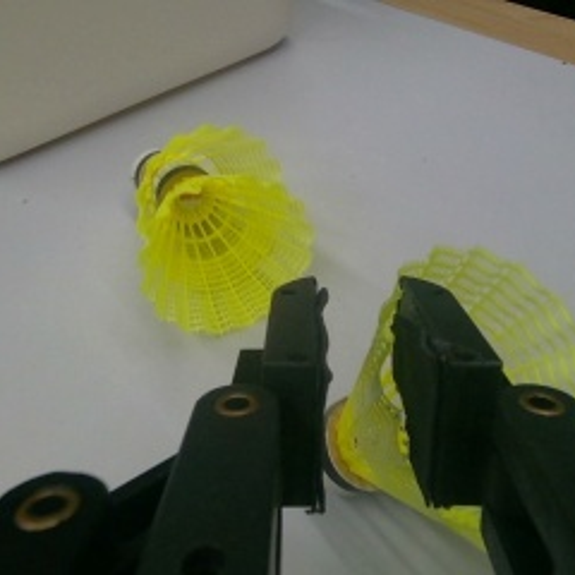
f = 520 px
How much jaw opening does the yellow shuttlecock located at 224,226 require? Approximately 2.5in.
